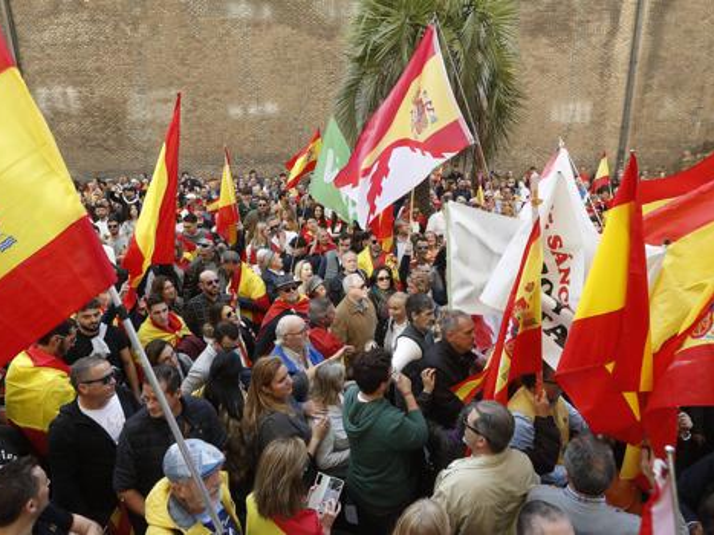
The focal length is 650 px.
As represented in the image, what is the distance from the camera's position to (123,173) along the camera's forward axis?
22.4 m

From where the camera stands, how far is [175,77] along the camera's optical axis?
70.9ft

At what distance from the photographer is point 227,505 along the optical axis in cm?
251

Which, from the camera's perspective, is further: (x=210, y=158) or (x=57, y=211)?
(x=210, y=158)

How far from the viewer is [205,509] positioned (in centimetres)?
237

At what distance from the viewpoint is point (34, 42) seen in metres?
21.0

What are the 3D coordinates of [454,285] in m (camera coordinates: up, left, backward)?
(-0.11, -0.59, -3.90)

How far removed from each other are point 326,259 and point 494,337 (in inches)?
128

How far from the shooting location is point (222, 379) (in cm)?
362

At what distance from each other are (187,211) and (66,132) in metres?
14.4

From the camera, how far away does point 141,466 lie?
2.87 meters

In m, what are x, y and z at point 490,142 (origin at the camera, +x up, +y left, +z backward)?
(2.46, -2.62, -12.85)

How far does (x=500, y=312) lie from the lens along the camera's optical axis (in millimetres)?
3810

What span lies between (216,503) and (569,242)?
2290 mm

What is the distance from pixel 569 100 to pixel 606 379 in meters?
21.5

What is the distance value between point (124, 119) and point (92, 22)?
3.23m

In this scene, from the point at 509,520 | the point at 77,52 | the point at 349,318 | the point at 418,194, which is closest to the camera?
the point at 509,520

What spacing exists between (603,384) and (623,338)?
0.66 ft

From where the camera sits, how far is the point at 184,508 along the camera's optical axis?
2.36m

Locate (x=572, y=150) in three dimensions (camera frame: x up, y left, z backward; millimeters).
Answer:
(4041, -7435, -22612)

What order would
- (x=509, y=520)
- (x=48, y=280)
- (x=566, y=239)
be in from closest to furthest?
(x=48, y=280)
(x=509, y=520)
(x=566, y=239)

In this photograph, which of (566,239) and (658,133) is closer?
(566,239)
